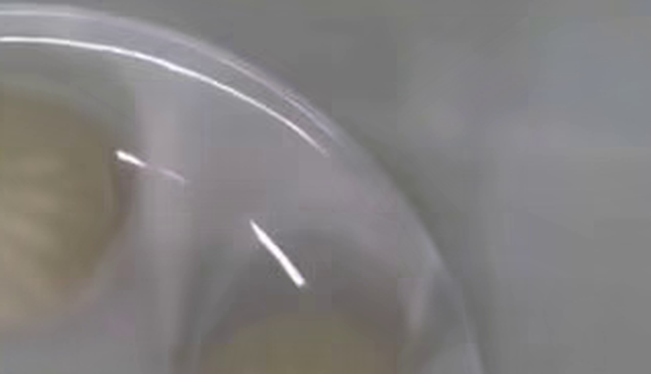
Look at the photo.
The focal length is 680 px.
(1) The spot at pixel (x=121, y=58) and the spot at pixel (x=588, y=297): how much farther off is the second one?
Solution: 3.9 cm
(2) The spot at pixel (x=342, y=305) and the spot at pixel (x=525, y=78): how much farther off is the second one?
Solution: 5.1 cm
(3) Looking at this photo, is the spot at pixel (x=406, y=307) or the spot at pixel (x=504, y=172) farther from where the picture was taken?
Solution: the spot at pixel (x=504, y=172)
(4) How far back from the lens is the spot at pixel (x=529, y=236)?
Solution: 28.0 cm
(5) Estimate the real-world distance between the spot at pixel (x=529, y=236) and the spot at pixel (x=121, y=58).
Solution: 17.2 cm
